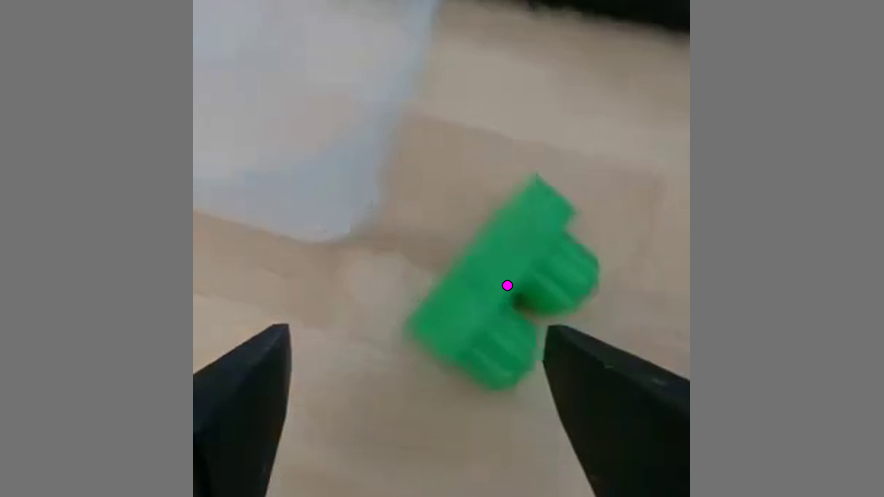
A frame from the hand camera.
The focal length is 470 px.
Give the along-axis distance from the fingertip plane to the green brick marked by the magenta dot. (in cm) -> Something like 5.4 cm.
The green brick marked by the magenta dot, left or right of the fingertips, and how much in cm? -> Roughly 3.5 cm to the right for the green brick marked by the magenta dot.
